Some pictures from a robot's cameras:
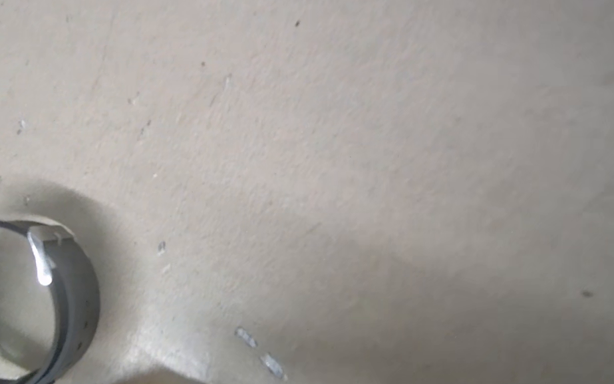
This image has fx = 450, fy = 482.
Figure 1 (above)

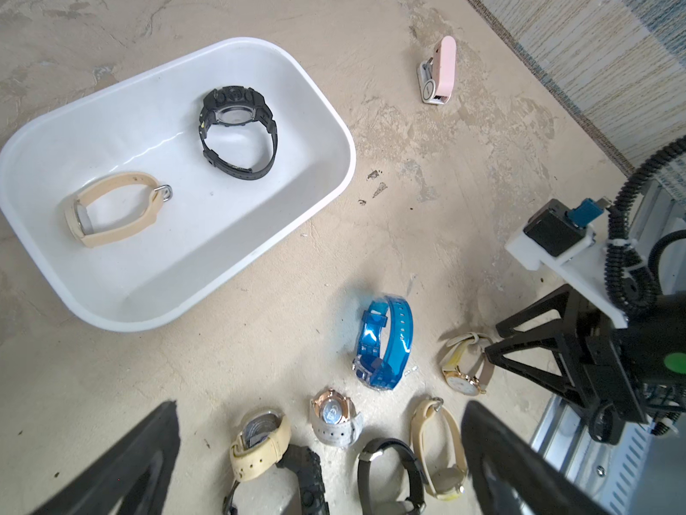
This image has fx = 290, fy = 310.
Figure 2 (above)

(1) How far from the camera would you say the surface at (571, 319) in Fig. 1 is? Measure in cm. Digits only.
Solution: 11.8
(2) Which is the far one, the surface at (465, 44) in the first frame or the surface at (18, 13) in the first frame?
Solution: surface at (18, 13) in the first frame
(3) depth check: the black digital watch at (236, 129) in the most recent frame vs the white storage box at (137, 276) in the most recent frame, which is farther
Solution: black digital watch
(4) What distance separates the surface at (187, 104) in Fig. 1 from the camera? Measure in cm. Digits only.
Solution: 13.7
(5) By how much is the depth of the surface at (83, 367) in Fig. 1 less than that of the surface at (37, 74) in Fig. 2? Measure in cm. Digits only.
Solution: 11.3
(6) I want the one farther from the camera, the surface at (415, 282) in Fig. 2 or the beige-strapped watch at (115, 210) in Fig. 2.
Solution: surface at (415, 282) in Fig. 2
